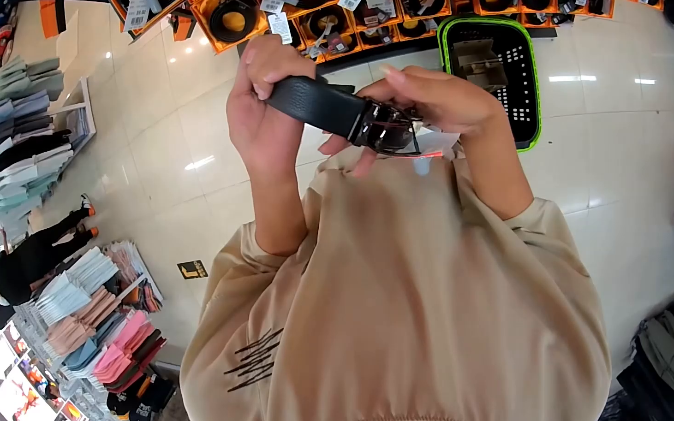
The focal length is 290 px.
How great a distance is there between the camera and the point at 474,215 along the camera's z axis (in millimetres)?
379

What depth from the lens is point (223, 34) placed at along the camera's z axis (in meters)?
0.53

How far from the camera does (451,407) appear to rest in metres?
0.15

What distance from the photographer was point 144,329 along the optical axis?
1.73 metres

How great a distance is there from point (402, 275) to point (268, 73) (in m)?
0.21

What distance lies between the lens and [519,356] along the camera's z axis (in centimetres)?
17.5

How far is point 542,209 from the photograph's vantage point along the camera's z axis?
30.9 cm

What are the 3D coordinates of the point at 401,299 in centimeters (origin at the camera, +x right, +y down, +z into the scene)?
(5.5, 7.7, 23.5)

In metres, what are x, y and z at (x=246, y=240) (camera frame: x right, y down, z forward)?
(-0.134, 0.043, 0.405)

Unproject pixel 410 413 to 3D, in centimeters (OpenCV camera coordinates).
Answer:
(4.7, 13.8, 15.2)

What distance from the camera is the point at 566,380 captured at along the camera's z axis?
0.15 m

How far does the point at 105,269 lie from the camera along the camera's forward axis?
59.43 inches

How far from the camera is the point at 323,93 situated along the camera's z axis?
0.712 ft

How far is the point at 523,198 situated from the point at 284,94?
29.8 centimetres
